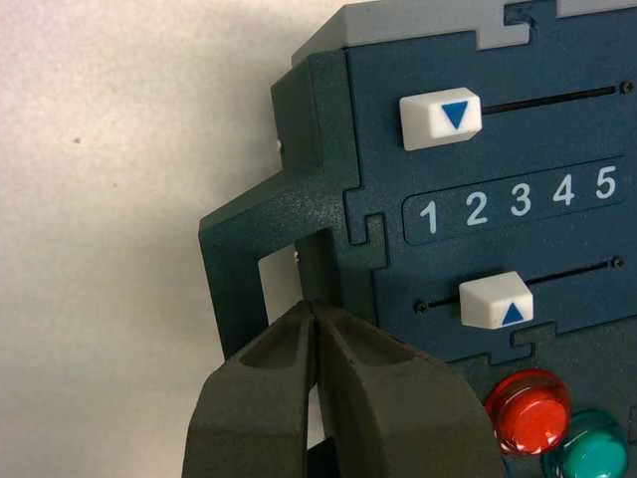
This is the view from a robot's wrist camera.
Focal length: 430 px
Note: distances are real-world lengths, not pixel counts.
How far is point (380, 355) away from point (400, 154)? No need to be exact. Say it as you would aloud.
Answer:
six centimetres
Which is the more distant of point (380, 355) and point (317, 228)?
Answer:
point (317, 228)
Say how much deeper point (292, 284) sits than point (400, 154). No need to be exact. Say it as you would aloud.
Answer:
nine centimetres
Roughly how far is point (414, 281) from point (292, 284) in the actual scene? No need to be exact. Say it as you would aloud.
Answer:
nine centimetres
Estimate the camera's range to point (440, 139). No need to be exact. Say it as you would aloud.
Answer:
twelve centimetres
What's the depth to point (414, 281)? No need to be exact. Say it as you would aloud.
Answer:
fourteen centimetres
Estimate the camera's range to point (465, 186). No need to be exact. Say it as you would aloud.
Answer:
thirteen centimetres
